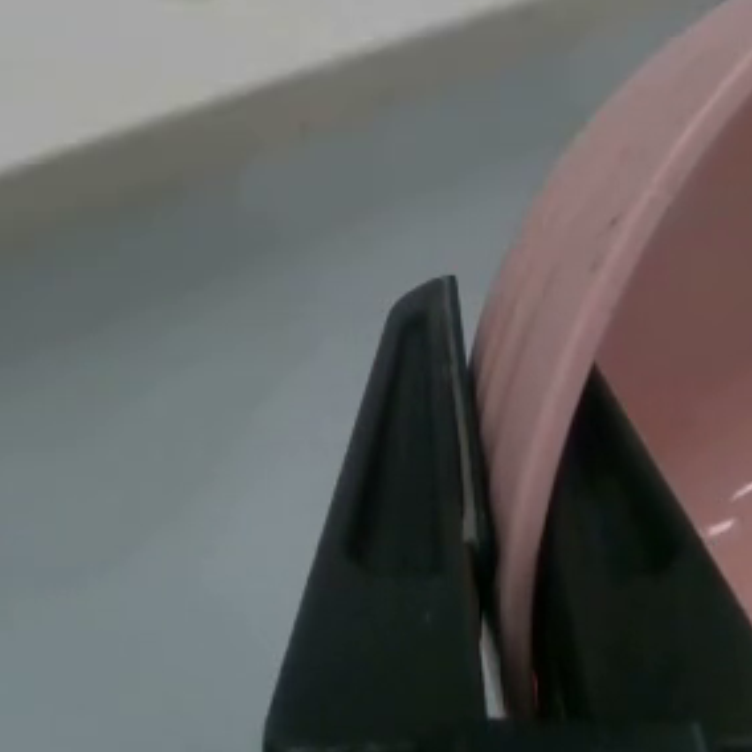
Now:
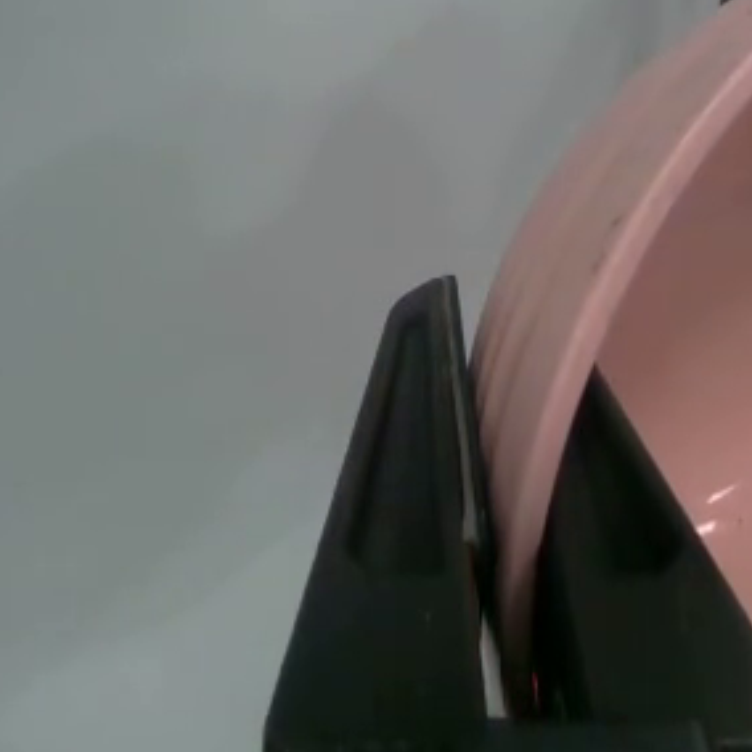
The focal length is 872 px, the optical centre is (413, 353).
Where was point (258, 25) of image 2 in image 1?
[355, 329]
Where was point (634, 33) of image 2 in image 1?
hidden
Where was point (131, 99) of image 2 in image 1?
[297, 365]
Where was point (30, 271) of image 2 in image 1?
[245, 439]
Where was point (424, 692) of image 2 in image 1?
on the gripper
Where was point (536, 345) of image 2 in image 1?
on the gripper
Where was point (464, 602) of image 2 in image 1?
on the gripper
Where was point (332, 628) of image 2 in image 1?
on the gripper
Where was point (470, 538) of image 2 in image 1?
on the gripper
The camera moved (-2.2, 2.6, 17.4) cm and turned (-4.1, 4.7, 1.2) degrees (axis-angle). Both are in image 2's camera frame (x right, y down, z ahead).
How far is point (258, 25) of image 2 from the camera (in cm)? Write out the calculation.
Same point in image 1: (355, 329)
Lens distortion: small
With the camera's turn undone = (355, 329) rotated by (4.1, -4.7, -1.2) degrees = (281, 268)
Shift in y = 268 - 25 = 243 px
Pixels from centre = 268 - 353 = -85 px
Depth = (focal length * move down - pixels from centre * move ahead) / shift = (872 * 2.6 - (-85) * 17.4) / 243 = (2267.2 - (-1479)) / 243 = 3746.2 / 243 = 15.4 cm
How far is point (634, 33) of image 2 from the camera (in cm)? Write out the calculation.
Same point in image 1: hidden, so can't triangulate
Depth ~ 22.1 cm
